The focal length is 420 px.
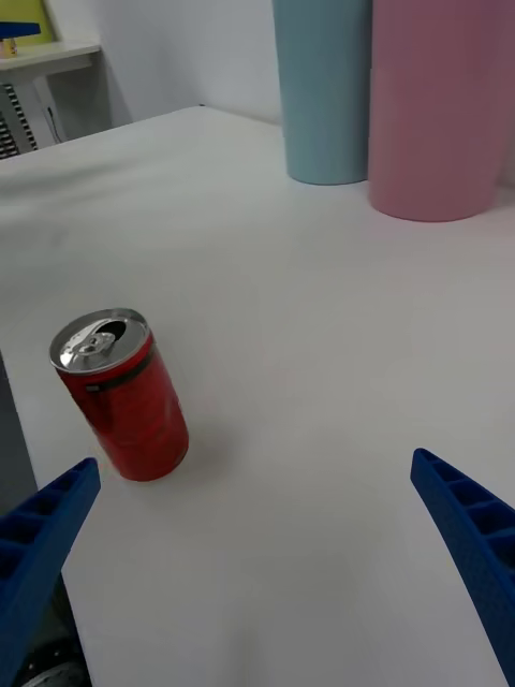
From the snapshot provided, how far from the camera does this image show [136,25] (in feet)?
3.91

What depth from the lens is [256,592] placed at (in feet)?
0.69

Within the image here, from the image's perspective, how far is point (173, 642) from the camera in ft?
0.65

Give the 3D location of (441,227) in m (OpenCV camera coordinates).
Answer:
(0.211, -0.134, 0.470)

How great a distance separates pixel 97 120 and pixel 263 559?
7.273ft

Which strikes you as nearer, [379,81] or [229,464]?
[229,464]

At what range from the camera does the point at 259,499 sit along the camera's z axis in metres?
0.25

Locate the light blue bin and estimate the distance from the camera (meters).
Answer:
[324,87], 0.512 meters

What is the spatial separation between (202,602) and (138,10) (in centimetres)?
144.2

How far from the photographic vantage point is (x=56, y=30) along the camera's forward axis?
186.1 centimetres

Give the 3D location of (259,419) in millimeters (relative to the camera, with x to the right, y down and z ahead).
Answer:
(4, 50, 294)

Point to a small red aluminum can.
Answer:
(121, 396)

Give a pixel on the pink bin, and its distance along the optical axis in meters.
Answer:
(442, 104), 0.402 meters

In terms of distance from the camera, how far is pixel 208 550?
22.9cm

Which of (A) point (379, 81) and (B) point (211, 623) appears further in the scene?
(A) point (379, 81)

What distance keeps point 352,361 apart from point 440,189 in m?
0.26

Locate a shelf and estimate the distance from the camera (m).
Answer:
(44, 53), 1.506 m

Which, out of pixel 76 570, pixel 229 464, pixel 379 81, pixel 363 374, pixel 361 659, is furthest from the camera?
pixel 379 81

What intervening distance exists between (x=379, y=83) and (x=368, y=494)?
41.7cm

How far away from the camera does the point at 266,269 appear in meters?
0.44

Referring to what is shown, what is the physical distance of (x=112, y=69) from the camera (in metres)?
1.50
